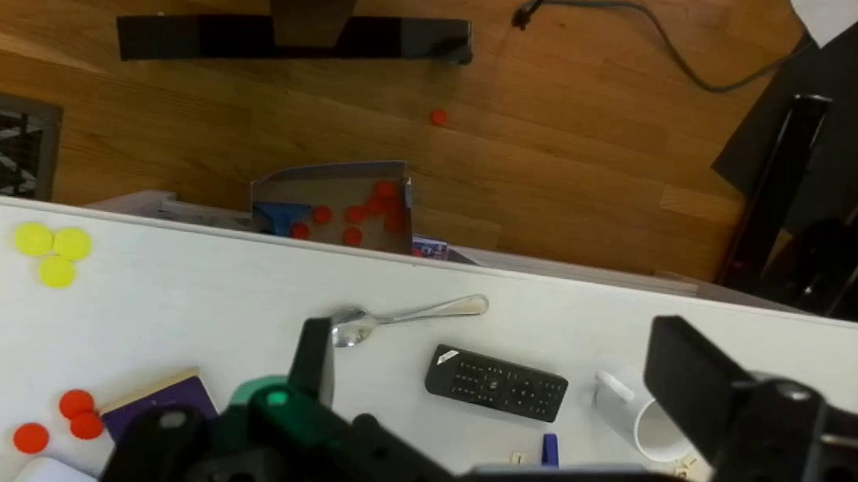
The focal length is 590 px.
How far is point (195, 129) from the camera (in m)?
1.231
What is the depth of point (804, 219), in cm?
141.7
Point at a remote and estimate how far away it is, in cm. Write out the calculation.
Position in the image: (497, 382)
Opposite edges: (429, 367), (562, 401)
Size in pixels = √((562 - 429)² + (401 - 367)²) = 137 px
True size ≈ 15.8 cm
Distance from the camera = focal length · true size / size in pixels = 590 · 15.8 / 137 = 68.0 cm
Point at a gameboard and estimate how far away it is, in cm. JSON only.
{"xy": [549, 450], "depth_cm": 69.9}
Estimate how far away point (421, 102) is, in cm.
129.8
